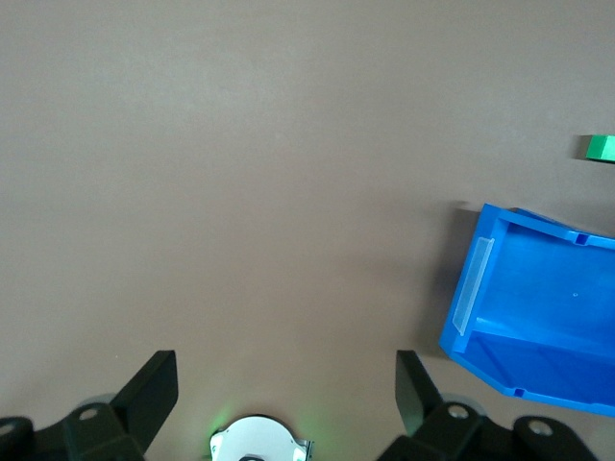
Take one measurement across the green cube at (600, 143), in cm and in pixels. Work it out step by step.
Actual span ≈ 3.6 cm
Edge pixels: (600, 135), (600, 159)
Span in the image = 159 - 135 = 24 px
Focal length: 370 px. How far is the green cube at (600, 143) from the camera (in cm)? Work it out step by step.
Depth = focal length * actual span / span in the image = 370 * 3.6 / 24 = 55.5 cm
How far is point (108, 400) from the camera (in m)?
0.72
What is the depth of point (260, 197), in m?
0.61
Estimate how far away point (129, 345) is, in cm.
69.4
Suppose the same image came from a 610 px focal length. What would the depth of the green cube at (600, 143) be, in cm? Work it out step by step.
Depth = focal length * actual span / span in the image = 610 * 3.6 / 24 = 91.5 cm
